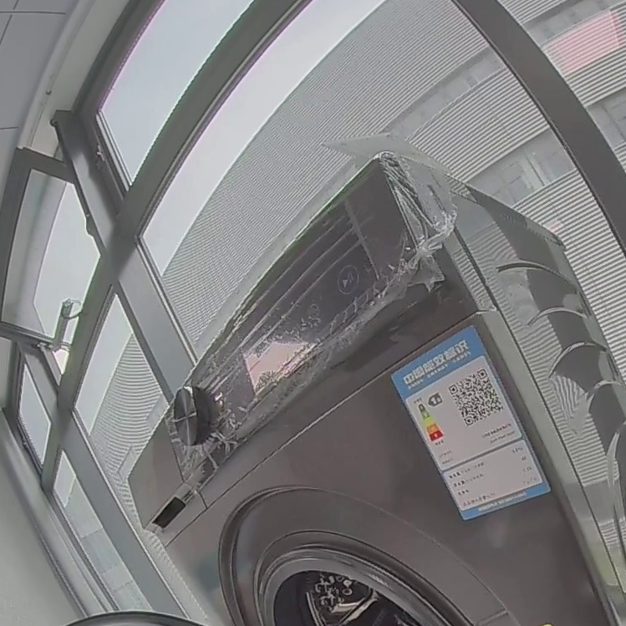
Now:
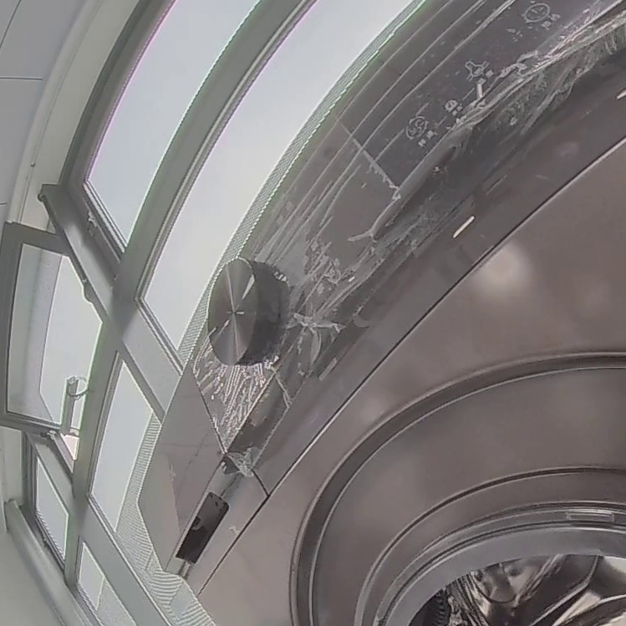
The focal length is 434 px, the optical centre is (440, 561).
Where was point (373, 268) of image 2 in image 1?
[252, 424]
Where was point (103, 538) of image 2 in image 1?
[80, 446]
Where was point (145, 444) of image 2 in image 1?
[123, 362]
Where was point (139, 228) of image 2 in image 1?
[144, 171]
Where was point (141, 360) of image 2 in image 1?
[132, 296]
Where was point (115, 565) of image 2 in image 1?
[89, 471]
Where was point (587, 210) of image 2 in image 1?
[337, 428]
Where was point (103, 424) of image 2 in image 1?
[91, 349]
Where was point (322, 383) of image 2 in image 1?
[233, 465]
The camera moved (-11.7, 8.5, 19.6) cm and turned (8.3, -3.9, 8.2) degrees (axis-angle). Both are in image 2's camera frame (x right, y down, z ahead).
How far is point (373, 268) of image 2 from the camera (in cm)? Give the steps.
In image 1: (252, 424)
Lens distortion: too large to triangulate
Depth ≈ 16.7 cm
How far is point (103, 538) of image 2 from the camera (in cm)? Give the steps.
In image 1: (80, 446)
Lens distortion: too large to triangulate
Depth ≈ 223.7 cm
